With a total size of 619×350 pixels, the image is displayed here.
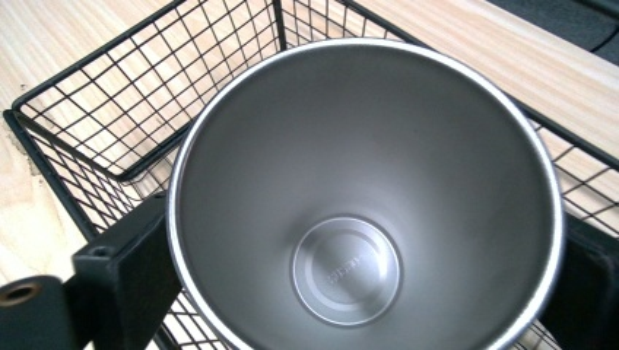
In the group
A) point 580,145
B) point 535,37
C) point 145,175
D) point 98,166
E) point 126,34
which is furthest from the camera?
point 535,37

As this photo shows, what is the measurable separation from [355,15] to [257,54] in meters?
0.087

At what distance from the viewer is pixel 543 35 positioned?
0.239m

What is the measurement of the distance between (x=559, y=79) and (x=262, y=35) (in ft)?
0.721

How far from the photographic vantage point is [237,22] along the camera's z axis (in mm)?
260

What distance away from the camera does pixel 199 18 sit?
0.264 meters

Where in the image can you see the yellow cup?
[365, 197]

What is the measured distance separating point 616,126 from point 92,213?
1.103 feet

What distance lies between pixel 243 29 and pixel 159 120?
0.100 metres

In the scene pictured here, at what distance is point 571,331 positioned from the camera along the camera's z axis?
0.222 ft

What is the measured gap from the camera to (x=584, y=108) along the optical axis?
210 mm

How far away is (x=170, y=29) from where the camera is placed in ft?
0.854

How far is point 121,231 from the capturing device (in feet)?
0.214

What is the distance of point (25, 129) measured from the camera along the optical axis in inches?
4.84

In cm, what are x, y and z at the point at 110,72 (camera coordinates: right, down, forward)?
(-15.4, -8.0, 24.4)

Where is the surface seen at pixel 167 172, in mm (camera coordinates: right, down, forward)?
(-91, -1, 203)

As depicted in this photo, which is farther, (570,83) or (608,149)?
(570,83)

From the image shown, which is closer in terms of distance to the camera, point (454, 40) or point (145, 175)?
point (145, 175)
